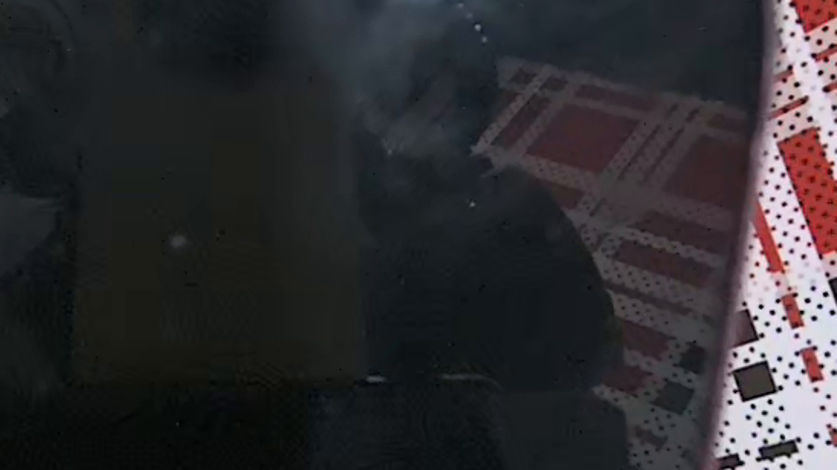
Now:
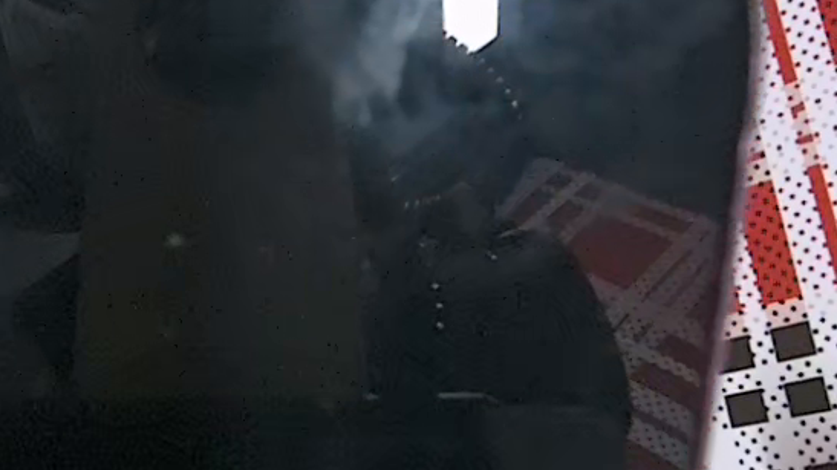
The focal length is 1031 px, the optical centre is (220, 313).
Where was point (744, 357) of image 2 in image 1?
out of view
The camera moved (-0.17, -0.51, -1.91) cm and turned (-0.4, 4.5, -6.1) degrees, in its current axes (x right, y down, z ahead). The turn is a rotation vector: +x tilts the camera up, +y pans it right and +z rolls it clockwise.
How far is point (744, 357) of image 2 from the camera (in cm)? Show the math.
Match in image 1: out of view, so can't triangulate
Depth by eye ≈ 61.6 cm
